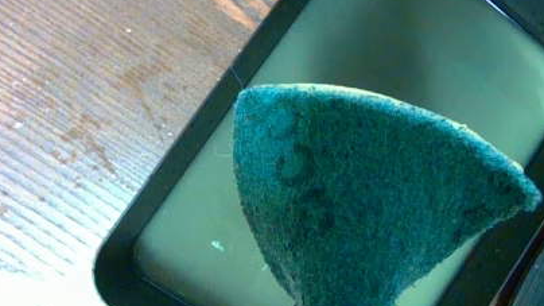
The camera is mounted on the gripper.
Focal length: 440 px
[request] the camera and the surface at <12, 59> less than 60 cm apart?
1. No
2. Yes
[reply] 2
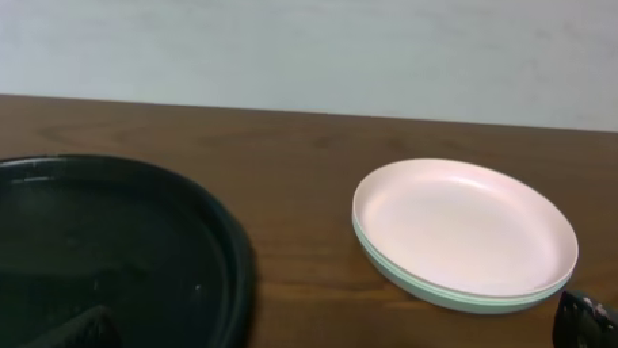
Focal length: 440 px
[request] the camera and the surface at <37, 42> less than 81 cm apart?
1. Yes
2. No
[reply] 1
